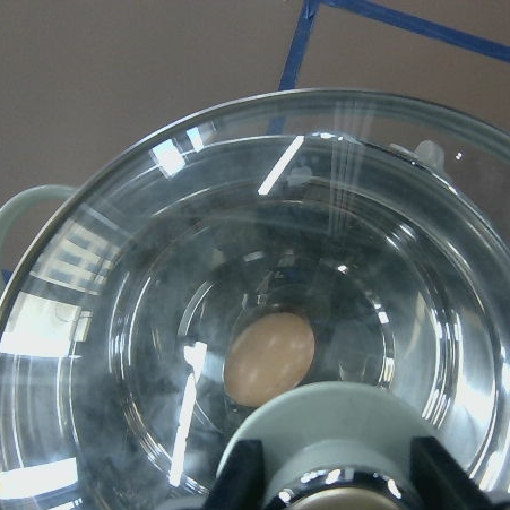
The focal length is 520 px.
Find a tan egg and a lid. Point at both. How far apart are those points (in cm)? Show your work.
Tan egg: at (268, 359), depth ≈ 27.1 cm
Lid: at (282, 242), depth ≈ 24.8 cm
Gap in the image plane ≈ 6.0 cm
Depth gap = 27.1 - 24.8 = 2.3 cm
Total distance = √(gap in the image plane² + depth gap²) = √(6.0² + 2.3²) = 6.4 cm
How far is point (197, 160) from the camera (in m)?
0.20
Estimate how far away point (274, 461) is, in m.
0.14
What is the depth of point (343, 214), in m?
0.23
